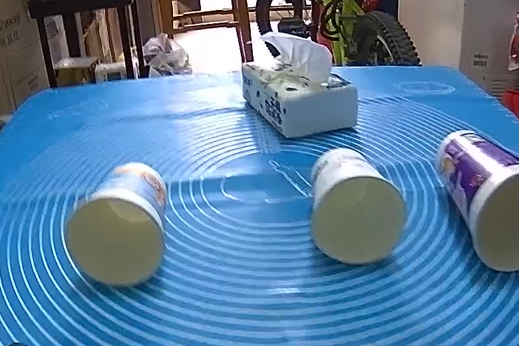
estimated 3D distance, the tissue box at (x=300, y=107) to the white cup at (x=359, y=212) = 20.4 centimetres.
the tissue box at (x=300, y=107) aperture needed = 6.7 centimetres.
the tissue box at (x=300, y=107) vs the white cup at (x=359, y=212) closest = The white cup.
